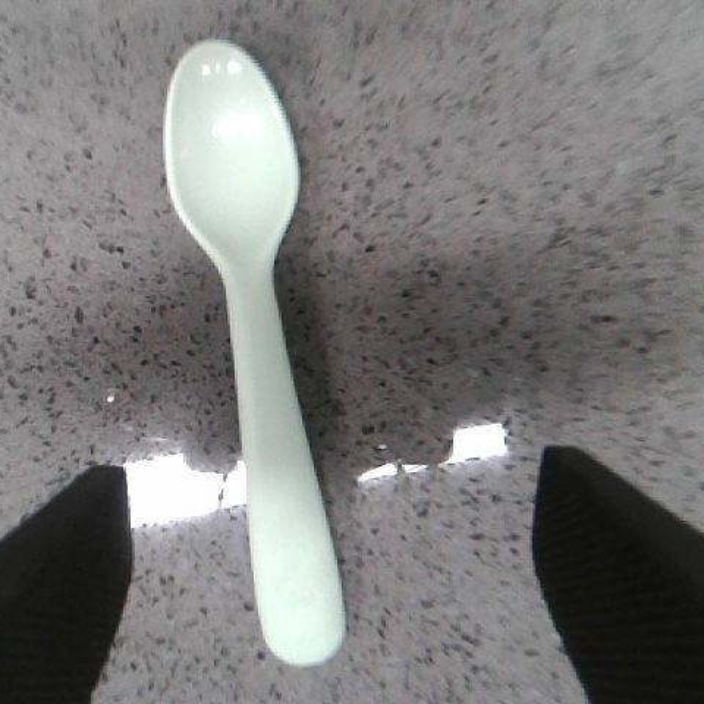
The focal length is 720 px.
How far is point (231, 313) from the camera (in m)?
0.191
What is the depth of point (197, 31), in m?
0.197
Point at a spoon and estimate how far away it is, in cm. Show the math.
Pixel: (261, 367)
Opposite edges: (218, 40), (287, 663)
Span in the image = √((287 - 218)² + (663 - 40)²) = 627 px
Real span ≈ 16.5 cm
Distance = focal length · real span / span in the image = 720 · 16.5 / 627 = 18.9 cm
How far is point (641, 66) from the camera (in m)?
0.199
